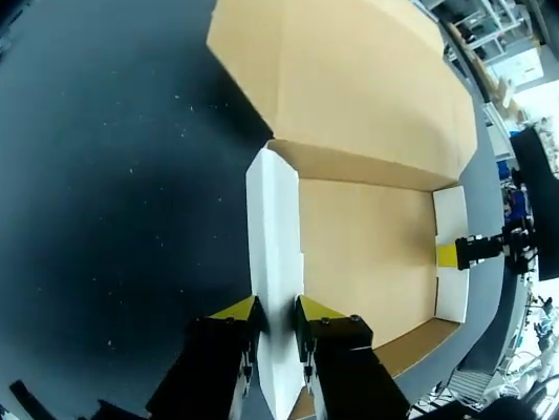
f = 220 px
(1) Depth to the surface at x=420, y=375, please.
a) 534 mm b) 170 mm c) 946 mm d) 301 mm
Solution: b) 170 mm
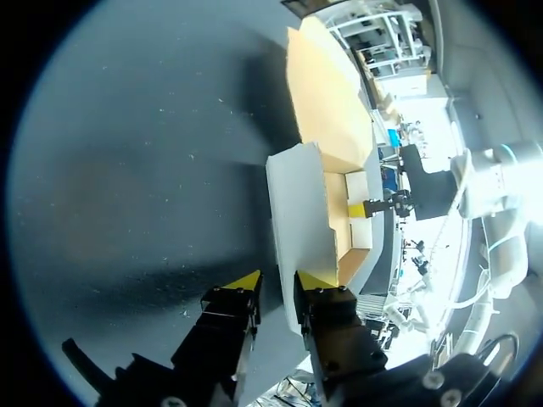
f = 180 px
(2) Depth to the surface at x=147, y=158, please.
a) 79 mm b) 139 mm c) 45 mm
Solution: a) 79 mm
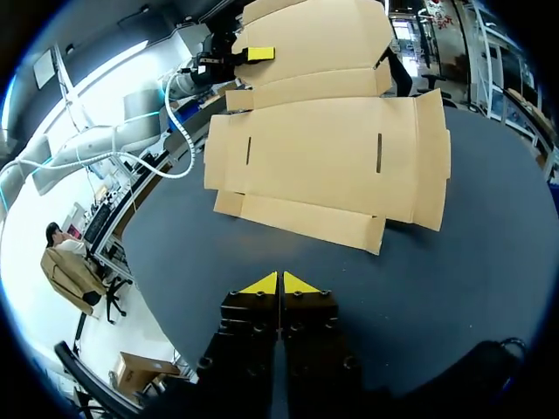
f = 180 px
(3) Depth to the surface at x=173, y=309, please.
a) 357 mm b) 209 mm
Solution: b) 209 mm
